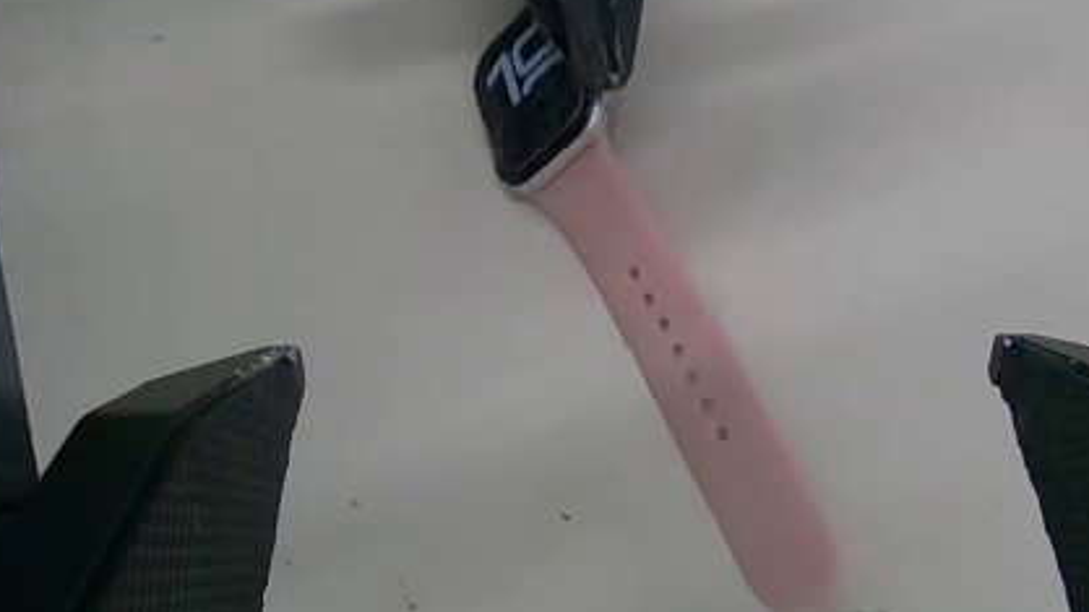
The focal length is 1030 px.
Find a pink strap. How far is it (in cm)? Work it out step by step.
Position in the image: (738, 457)
Endpoints: (660, 407), (737, 364)
Size in pixels = sqrt((737 - 660)^2 + (407 - 364)^2) = 88 px
Actual size ≈ 1.9 cm
Depth = focal length * actual size / size in pixels = 1030 * 1.9 / 88 = 22.2 cm
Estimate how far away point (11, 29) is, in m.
0.245
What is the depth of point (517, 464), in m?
0.204
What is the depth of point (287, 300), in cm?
21.7
